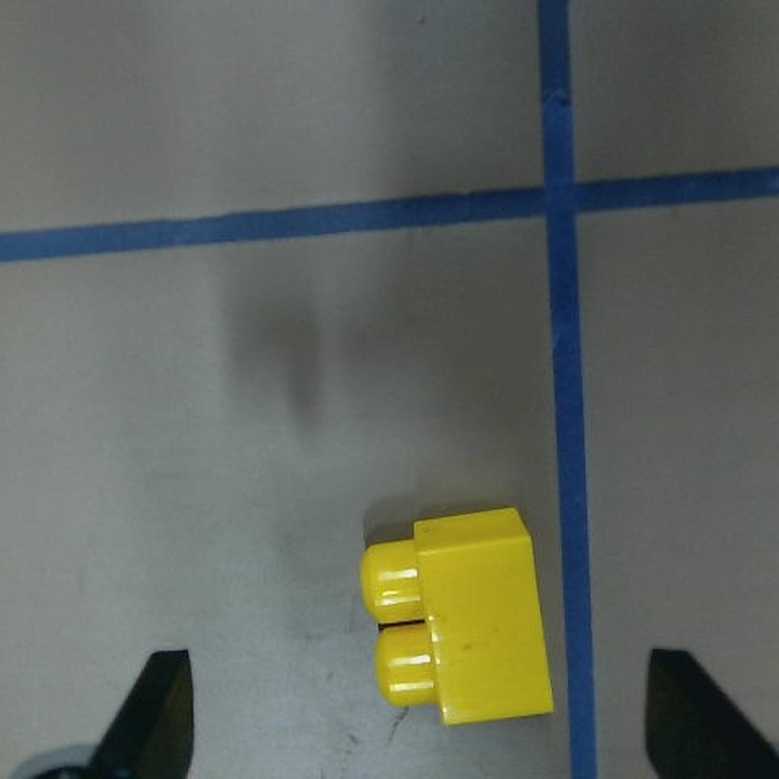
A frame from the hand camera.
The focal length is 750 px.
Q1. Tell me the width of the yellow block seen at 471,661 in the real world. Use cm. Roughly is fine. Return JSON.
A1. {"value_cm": 5}

